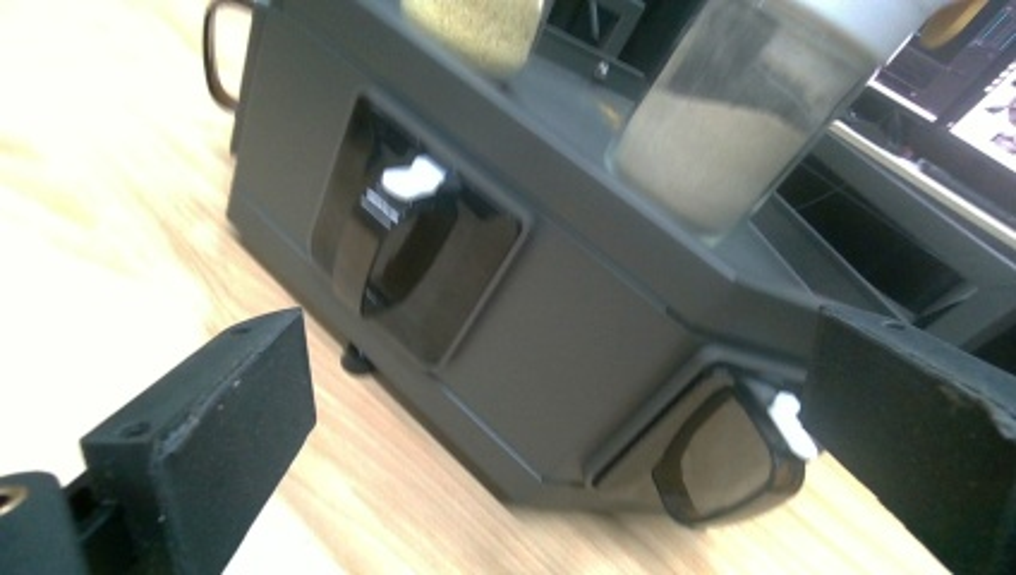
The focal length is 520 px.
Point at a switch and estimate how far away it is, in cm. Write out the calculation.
Location: (413, 180)
Edge pixels: (386, 192), (441, 168)
Span in pixels = sqrt((441 - 386)**2 + (192 - 168)**2) = 60 px
Physical span ~ 1.7 cm
Distance from the camera = focal length * physical span / span in pixels = 520 * 1.7 / 60 = 14.7 cm
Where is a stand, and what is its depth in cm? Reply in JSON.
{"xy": [576, 324], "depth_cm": 15.0}
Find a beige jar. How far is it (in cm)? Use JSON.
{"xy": [744, 118], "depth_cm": 13.8}
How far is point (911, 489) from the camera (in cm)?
7.2
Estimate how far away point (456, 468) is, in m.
0.187
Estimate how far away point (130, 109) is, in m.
0.244
